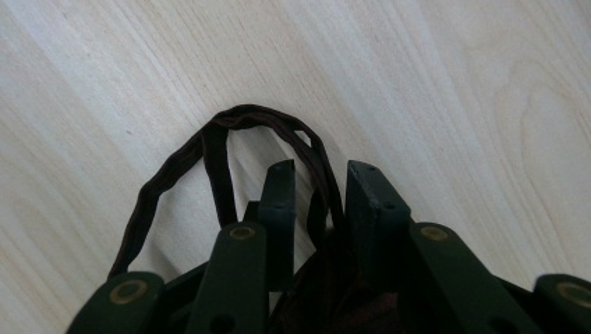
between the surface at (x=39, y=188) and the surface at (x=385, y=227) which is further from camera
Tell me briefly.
The surface at (x=39, y=188) is the more distant one.
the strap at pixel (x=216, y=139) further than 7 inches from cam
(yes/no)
no
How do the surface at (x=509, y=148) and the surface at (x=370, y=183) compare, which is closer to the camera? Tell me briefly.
It looks like the surface at (x=370, y=183) is nearer.
